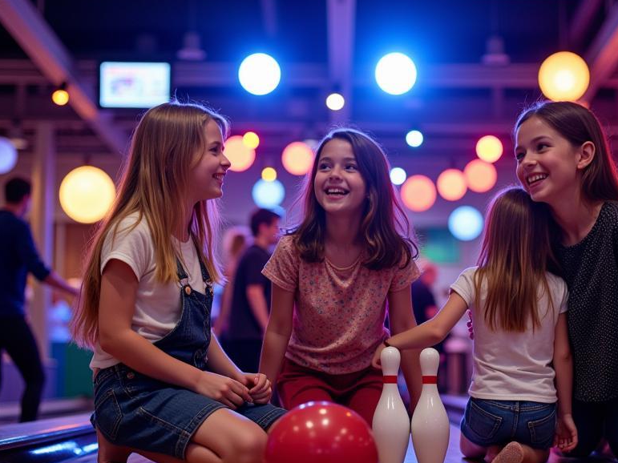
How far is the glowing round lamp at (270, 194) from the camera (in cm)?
871.1
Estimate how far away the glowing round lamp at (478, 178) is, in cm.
808.6
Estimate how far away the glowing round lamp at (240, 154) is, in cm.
726.6
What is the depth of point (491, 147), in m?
7.84
